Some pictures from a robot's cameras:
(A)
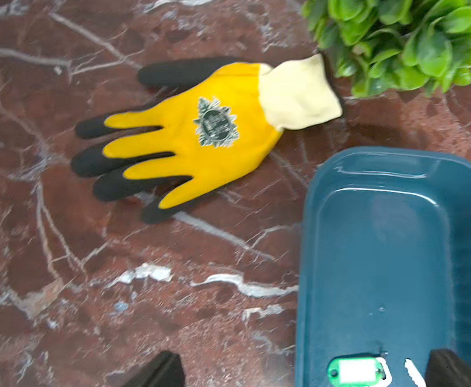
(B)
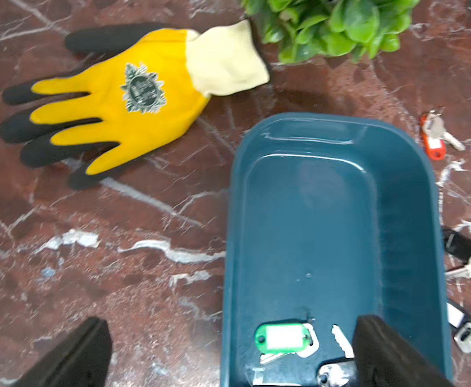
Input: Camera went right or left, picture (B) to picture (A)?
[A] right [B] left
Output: B
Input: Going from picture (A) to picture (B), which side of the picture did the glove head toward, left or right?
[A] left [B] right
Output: A
